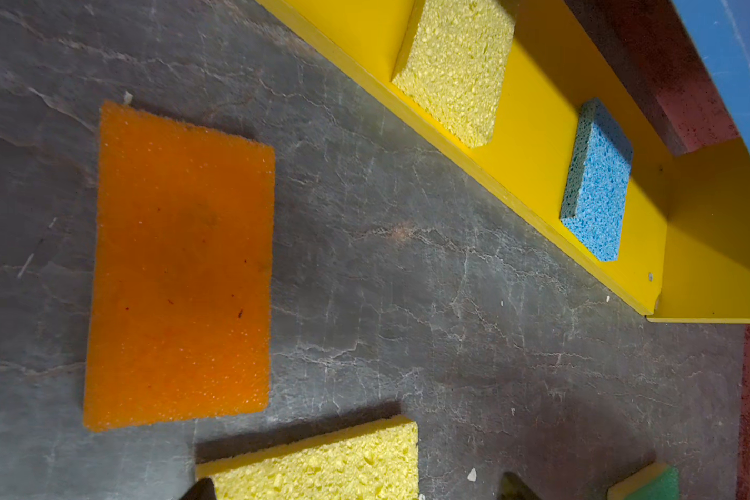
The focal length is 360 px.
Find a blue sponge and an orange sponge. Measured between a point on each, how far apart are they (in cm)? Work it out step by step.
Blue sponge: pixel (601, 155), depth ~ 31.9 cm
Orange sponge: pixel (183, 256), depth ~ 14.5 cm
Offset across the image ~ 30.8 cm
Depth offset = 31.9 - 14.5 = 17.4 cm
Total distance = sqrt(offset across the image**2 + depth offset**2) = sqrt(30.8**2 + 17.4**2) = 35.4 cm
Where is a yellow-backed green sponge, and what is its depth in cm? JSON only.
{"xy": [643, 499], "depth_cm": 34.8}
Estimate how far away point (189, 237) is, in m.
0.147
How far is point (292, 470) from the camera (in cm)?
17.1
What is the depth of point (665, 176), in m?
0.423
